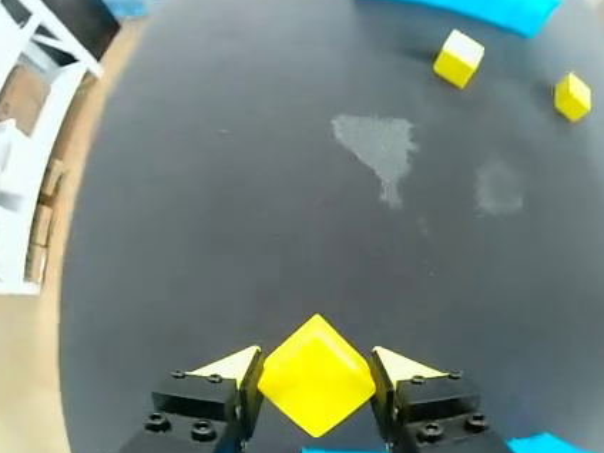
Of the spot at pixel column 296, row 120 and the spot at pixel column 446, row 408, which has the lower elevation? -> The spot at pixel column 296, row 120.
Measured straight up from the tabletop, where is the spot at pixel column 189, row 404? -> Approximately 12 centimeters.
